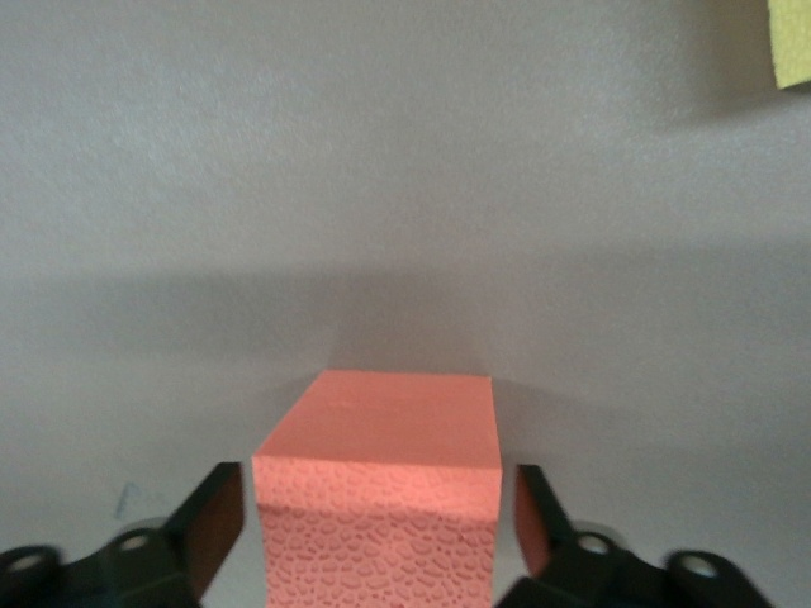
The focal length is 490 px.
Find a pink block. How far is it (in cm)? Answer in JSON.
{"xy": [378, 471], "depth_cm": 11.4}
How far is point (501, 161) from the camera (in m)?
0.152
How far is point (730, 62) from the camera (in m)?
0.139
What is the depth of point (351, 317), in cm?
17.0
